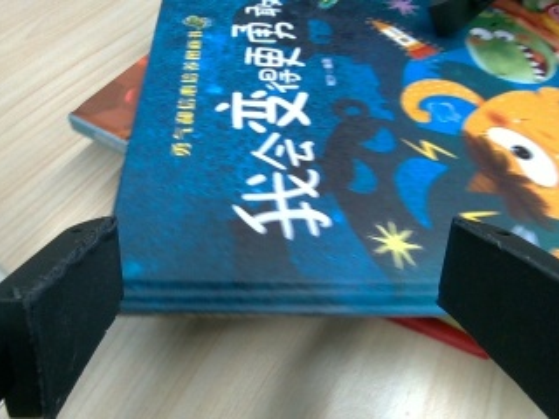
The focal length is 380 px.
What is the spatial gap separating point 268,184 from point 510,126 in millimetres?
123

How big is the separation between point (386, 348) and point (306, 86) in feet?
0.407

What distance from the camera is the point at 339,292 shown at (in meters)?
0.124

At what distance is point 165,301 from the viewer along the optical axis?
0.346 ft

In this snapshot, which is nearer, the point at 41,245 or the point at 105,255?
the point at 105,255

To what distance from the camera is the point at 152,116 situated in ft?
0.532

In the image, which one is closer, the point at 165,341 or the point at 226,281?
the point at 226,281

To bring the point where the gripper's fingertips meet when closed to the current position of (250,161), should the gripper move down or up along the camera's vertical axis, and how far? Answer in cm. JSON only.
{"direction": "up", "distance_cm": 2.7}

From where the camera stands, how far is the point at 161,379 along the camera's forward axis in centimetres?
14.4

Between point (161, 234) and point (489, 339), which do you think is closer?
point (489, 339)

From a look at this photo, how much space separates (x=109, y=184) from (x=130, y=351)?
0.288ft

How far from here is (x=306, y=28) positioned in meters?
0.215

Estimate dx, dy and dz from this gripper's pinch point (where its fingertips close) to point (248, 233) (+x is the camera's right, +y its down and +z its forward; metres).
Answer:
(-0.011, 0.001, 0.019)

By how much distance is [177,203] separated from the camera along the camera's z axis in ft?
0.424

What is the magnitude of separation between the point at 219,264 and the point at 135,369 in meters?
0.066

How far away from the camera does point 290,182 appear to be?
0.146 meters

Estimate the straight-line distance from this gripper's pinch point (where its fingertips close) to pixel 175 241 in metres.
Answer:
0.033

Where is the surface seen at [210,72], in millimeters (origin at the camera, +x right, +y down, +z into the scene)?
(-34, -67, 184)

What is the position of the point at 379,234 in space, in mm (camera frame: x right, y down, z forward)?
(36, 9, 141)

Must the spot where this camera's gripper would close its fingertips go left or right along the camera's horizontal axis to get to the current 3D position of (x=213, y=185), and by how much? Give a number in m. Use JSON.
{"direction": "left", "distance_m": 0.024}

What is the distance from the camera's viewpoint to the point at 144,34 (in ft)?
0.878

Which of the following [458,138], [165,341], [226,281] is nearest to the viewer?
[226,281]

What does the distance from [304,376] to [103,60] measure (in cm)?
23.2

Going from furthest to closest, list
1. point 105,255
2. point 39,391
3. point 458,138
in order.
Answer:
point 458,138 → point 105,255 → point 39,391

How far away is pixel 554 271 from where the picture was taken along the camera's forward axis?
71 millimetres

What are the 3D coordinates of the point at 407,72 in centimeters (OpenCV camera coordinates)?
(6.5, -7.1, 20.0)

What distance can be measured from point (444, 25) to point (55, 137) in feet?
0.748
